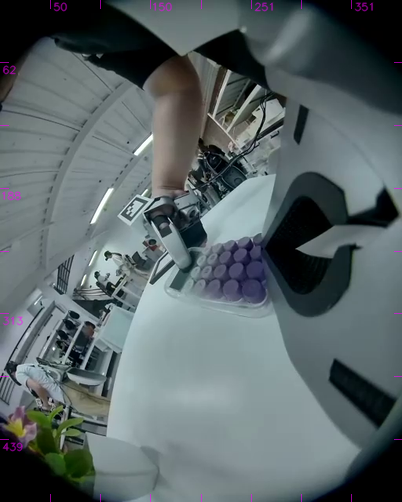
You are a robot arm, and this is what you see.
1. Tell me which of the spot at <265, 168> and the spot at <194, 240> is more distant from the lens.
That would be the spot at <265, 168>.
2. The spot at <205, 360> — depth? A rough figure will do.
0.1 m or so.
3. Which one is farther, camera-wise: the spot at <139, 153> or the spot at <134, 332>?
The spot at <139, 153> lies farther out.
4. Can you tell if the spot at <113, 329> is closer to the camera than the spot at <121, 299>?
yes
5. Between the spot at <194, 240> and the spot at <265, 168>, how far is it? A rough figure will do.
The distance is about 2.4 m.
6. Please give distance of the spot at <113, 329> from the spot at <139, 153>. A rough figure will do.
It comes to 3.6 m.
